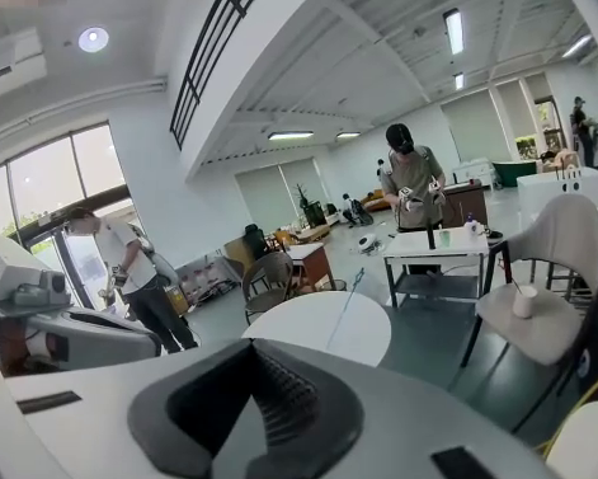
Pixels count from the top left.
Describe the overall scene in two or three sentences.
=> This is a wide-angle view of a bright, open indoor workspace with white walls, large windows and a railing along an upper level. Several people are spread around the room, including one in a dark cap holding devices behind a table and another looking down near the windows on the left. Tables, chairs and assorted equipment fill the floor, and a black gripper part is in the foreground.
The point at 347,304 and the surface at 295,118: which of them is farther from the lens? Answer in a sentence.
=> That's the surface at 295,118.
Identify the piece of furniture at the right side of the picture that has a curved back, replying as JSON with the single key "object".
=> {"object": "chair"}
Of the surface at 132,175 and the surface at 309,277, which lies nearer to the camera? Answer in a sentence.
=> It looks like the surface at 309,277 is nearer.
depth from camera for the surface at 196,182
Tell me briefly.
=> 12.7 feet from the camera.
Distance of the surface at 386,97 from the lens? Tell me briefly.
=> Roughly 12.6 feet.
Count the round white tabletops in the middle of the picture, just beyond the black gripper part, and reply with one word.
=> One
